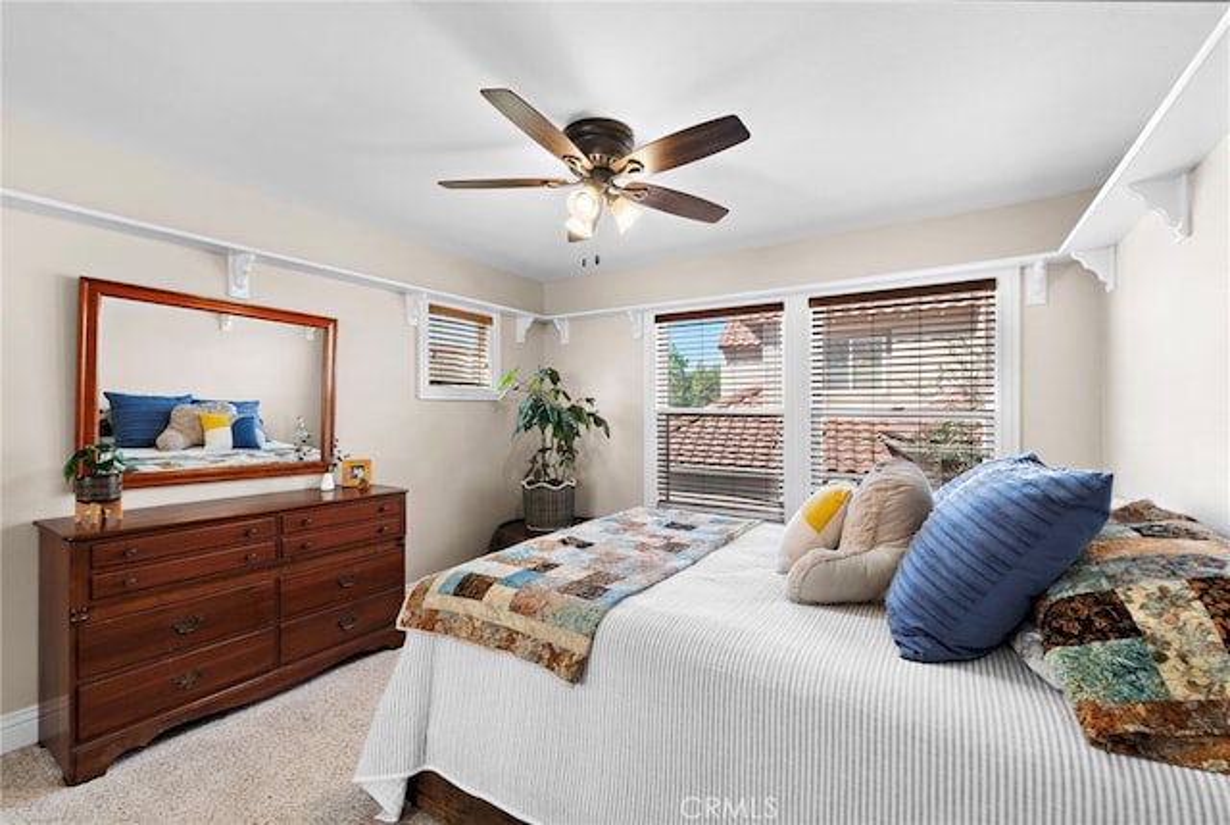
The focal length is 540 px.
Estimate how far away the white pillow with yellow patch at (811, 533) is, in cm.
181.9
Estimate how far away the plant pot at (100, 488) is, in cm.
207.4
